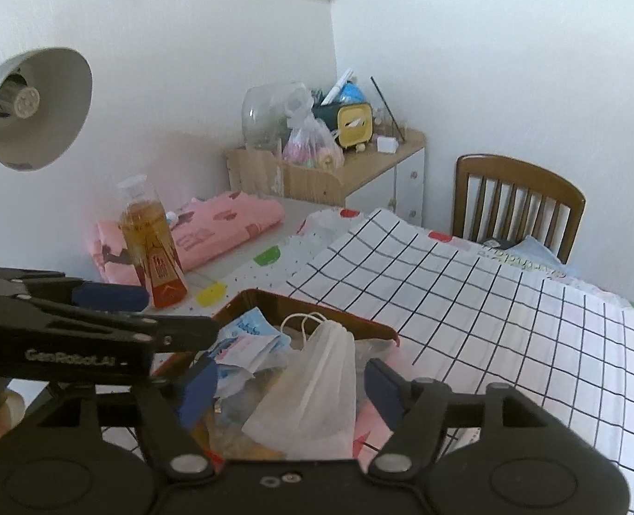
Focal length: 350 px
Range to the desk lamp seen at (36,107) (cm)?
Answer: About 25.3 centimetres
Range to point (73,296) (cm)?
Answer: About 16.4 centimetres
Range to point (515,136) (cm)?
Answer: About 93.3 centimetres
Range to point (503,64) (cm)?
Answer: About 83.9 centimetres
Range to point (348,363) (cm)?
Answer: About 25.4 centimetres
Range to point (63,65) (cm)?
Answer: About 24.2 centimetres
